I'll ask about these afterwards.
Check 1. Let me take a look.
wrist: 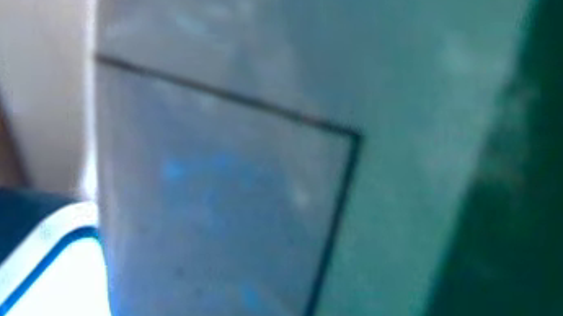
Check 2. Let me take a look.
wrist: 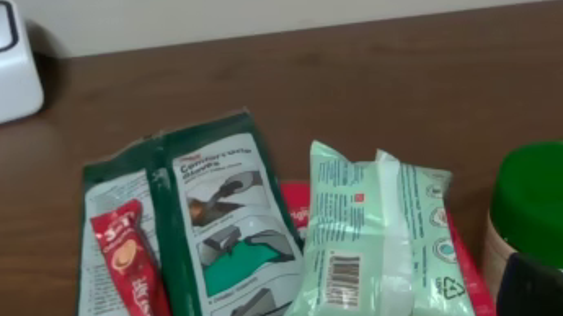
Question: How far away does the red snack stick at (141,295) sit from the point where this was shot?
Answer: Around 27.5 centimetres

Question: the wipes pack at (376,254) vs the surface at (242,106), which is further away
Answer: The surface at (242,106)

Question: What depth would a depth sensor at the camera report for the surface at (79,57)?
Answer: Around 59.1 centimetres

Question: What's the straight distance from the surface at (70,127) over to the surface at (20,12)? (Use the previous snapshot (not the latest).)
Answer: Around 6.2 centimetres

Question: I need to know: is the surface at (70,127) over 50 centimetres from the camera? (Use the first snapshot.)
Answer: No

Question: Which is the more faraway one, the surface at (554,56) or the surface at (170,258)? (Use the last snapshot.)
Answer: The surface at (554,56)

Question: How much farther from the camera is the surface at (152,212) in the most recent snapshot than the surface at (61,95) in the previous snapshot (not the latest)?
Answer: 7.7 centimetres

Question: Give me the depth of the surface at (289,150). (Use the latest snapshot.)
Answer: Around 42.0 centimetres

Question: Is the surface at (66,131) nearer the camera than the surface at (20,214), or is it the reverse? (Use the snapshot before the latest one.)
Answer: The surface at (20,214)

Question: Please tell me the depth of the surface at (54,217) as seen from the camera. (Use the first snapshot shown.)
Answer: Around 18.2 centimetres

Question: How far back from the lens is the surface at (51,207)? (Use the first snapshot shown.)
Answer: Around 18.7 centimetres

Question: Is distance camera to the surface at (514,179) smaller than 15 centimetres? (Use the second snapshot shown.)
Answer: No

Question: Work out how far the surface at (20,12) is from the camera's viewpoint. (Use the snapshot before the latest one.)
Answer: Around 23.4 centimetres

